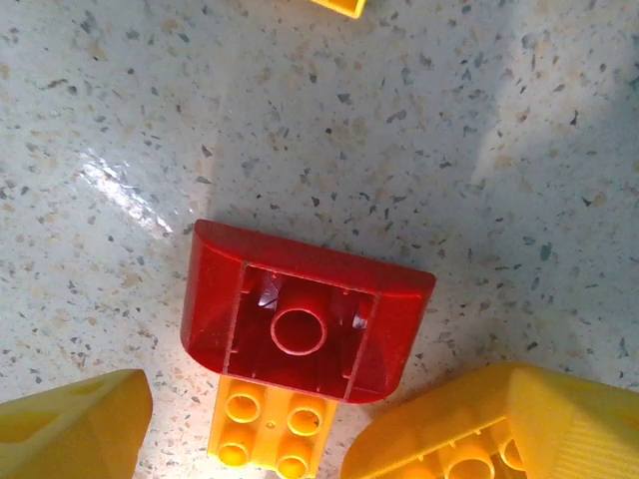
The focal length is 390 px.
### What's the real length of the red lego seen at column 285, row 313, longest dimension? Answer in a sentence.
The span of the red lego seen at column 285, row 313 along its longest direction is 6 centimeters.

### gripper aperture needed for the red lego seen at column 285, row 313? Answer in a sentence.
To grasp the red lego seen at column 285, row 313, the gripper must open about 4 centimeters.

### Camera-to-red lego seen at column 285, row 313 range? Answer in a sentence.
The red lego seen at column 285, row 313 is at a depth of 9 centimeters.

